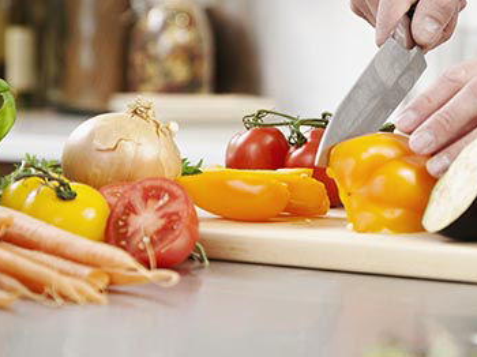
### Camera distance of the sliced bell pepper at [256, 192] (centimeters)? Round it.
That's 163 cm.

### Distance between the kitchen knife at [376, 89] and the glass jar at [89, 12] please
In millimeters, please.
The distance is about 1637 mm.

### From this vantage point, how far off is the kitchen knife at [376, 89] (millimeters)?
It's roughly 1738 mm from the lens.

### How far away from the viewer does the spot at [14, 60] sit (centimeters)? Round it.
The camera is 339 cm from the spot at [14, 60].

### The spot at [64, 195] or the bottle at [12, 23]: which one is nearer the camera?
That would be the spot at [64, 195].

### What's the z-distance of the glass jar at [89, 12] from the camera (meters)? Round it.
It's 3.29 m away.

